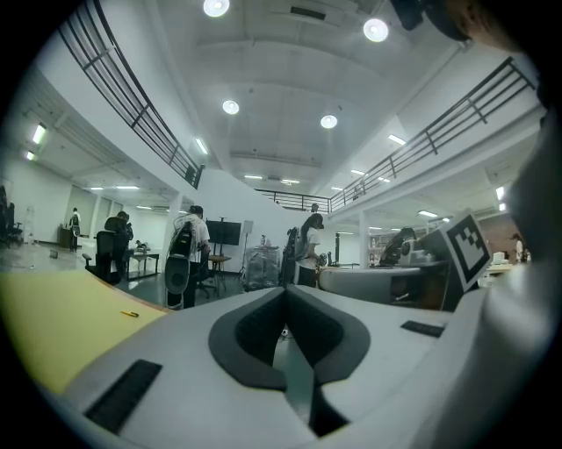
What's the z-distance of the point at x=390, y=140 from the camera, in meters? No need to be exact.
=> 3.7
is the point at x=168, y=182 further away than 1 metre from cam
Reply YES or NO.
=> YES
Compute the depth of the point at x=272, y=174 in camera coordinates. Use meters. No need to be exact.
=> 7.9
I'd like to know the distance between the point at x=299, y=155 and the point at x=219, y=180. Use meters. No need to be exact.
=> 4.0
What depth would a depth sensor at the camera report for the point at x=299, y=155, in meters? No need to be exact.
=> 6.1
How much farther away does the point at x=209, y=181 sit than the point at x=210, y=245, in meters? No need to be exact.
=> 0.6
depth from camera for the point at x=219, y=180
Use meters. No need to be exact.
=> 4.1
